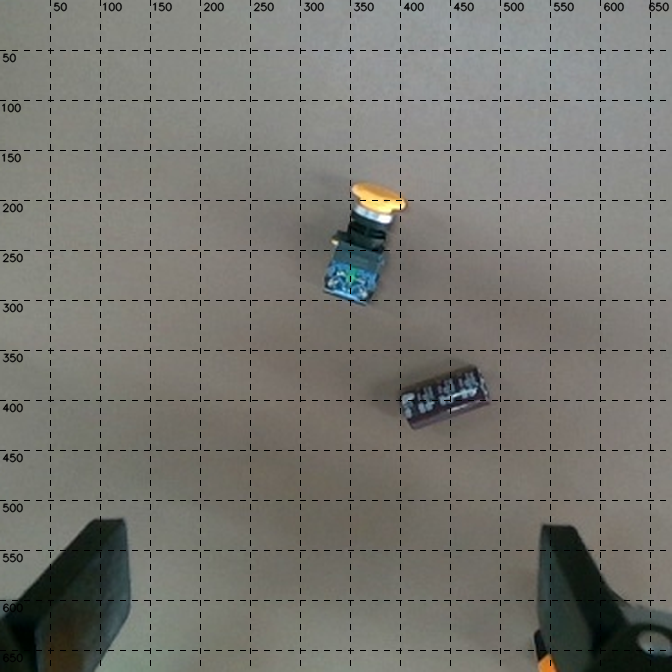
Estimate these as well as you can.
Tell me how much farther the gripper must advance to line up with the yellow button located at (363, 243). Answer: Around 33.3 cm
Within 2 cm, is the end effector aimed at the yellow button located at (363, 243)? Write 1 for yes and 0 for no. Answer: 0
